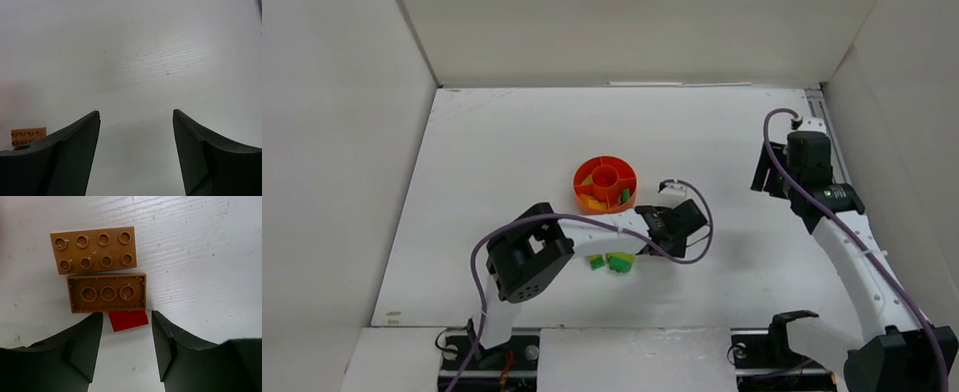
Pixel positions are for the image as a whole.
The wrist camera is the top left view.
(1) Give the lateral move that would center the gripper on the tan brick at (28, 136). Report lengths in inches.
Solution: 8.1 left
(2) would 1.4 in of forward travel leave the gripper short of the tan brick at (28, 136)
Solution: yep
